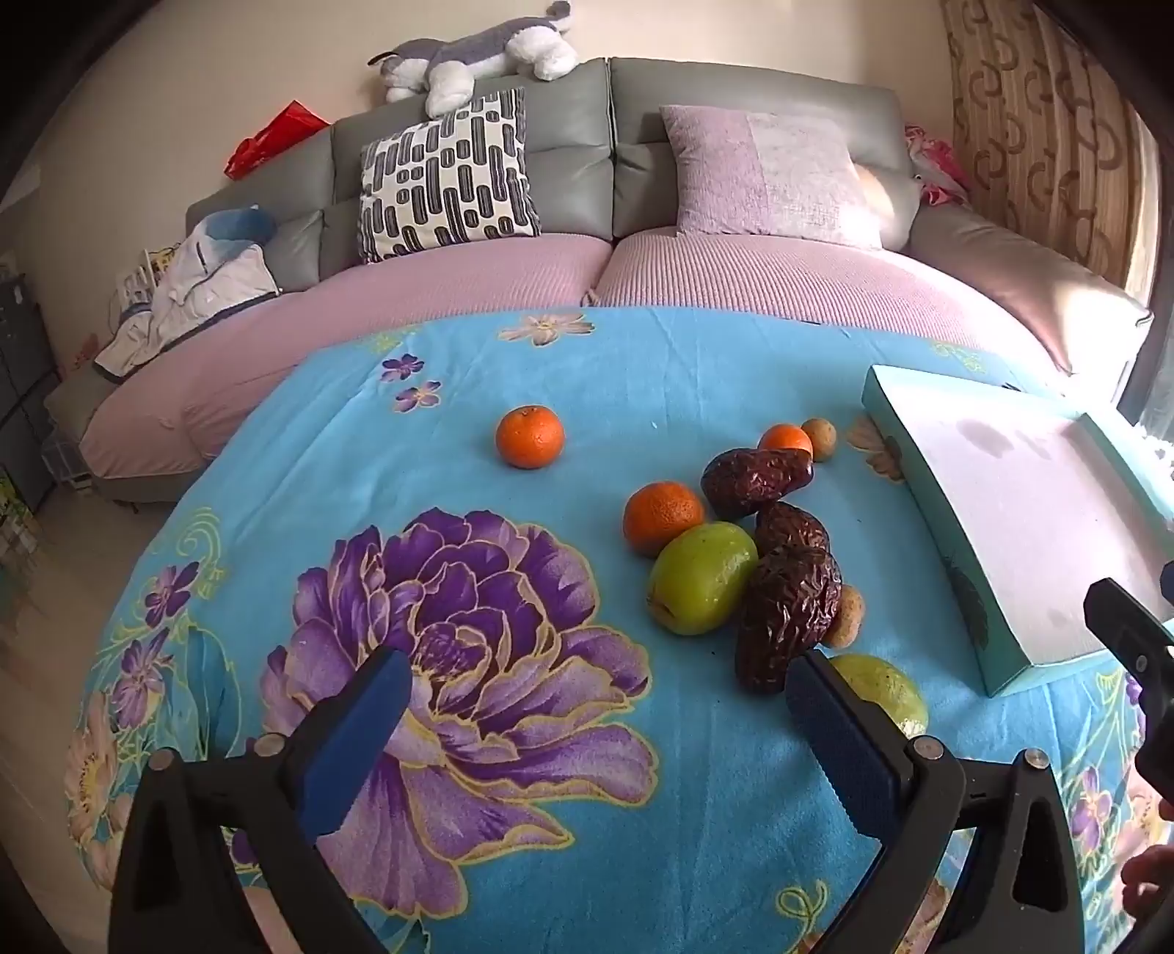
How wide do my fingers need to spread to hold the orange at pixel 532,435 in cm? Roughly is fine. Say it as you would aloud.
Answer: Four centimetres
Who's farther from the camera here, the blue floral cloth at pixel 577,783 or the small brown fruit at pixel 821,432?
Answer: The small brown fruit
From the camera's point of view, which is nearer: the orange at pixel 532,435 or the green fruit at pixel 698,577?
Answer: The green fruit
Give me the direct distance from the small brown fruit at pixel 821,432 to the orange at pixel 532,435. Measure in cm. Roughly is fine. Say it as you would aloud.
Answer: Seventeen centimetres
